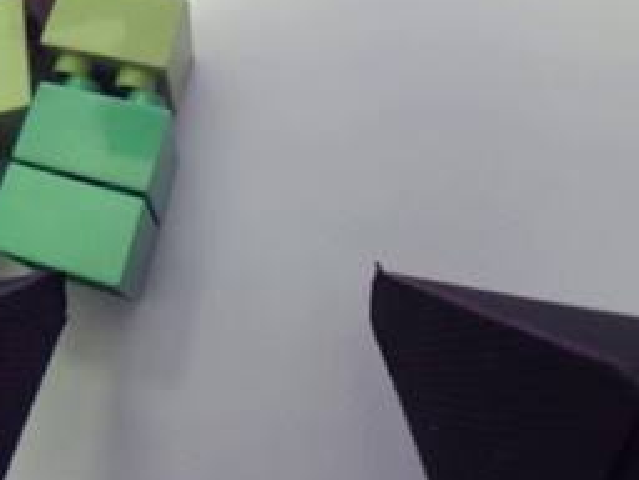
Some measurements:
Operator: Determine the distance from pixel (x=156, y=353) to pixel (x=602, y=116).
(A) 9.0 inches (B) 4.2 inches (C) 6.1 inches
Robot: (C)
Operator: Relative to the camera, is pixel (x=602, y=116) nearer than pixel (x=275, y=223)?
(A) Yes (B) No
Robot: (B)
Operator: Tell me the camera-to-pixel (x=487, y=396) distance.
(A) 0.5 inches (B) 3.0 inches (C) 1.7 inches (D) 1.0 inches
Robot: (B)
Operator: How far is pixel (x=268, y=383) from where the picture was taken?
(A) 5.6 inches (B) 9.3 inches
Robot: (A)
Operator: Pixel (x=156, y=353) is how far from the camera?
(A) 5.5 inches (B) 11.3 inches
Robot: (A)
